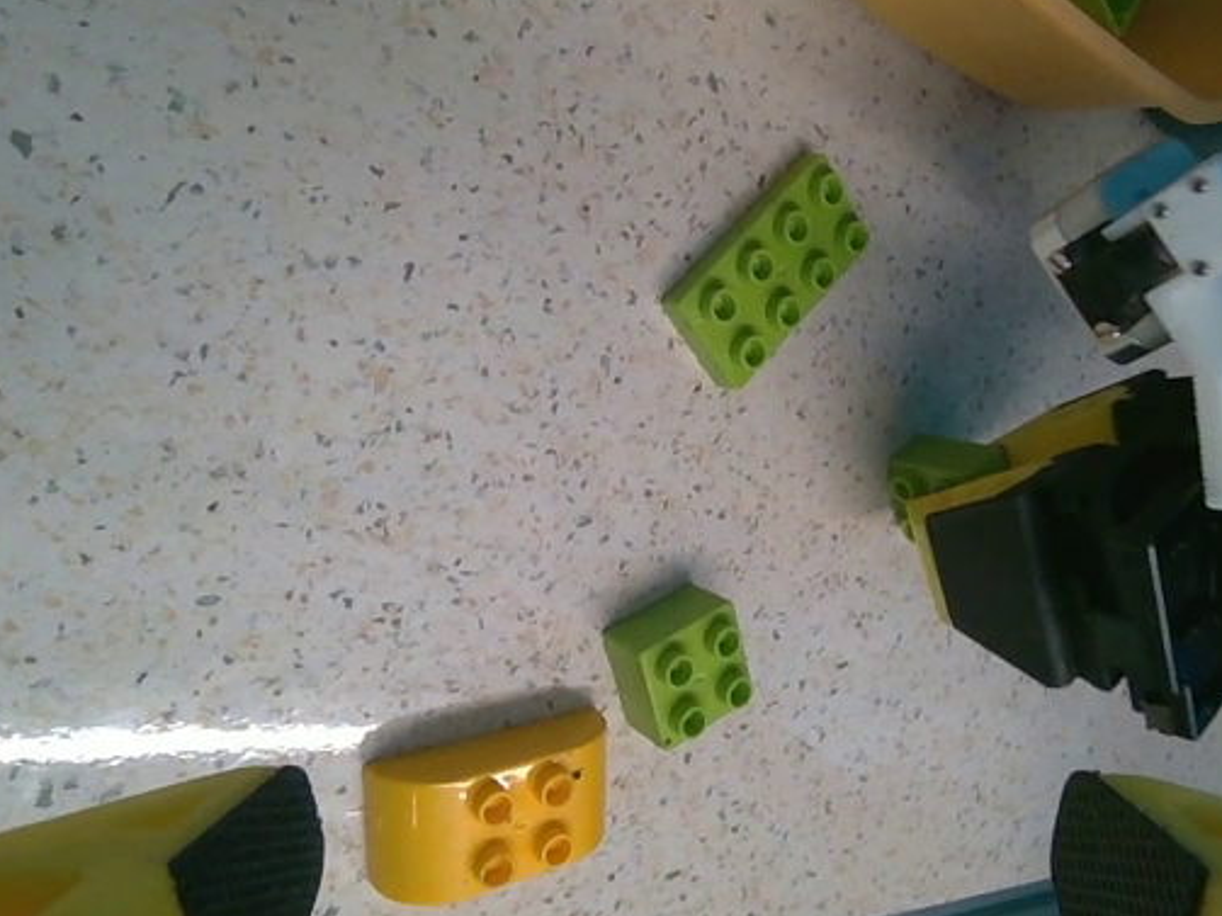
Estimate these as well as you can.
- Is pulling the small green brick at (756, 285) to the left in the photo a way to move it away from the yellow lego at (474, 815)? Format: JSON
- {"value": "no"}
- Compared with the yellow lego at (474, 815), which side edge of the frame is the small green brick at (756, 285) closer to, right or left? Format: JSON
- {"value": "right"}
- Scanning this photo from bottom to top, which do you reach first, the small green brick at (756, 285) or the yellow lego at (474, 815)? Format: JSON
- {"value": "the yellow lego"}
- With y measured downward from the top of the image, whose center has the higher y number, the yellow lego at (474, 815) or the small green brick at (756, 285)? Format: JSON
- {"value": "the yellow lego"}
